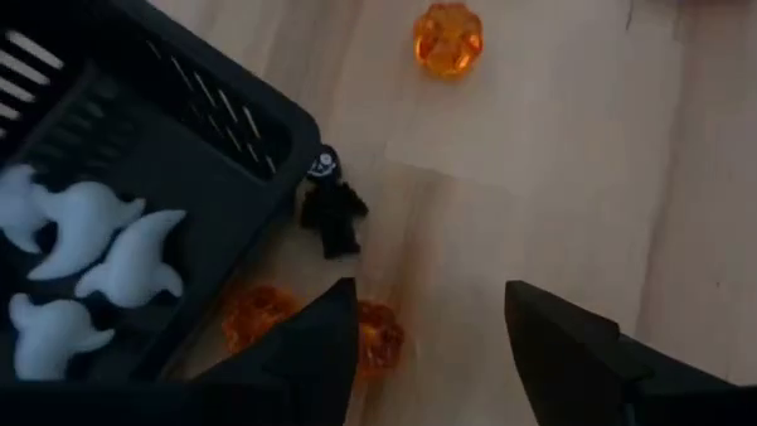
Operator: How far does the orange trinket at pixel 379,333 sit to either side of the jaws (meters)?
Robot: Left by 0.018m
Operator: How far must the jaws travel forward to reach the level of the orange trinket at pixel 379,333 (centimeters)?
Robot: 1.0cm
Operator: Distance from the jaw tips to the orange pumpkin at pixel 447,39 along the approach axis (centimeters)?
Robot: 5.4cm
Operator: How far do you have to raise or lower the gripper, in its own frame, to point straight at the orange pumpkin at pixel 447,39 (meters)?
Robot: Up by 0.069m
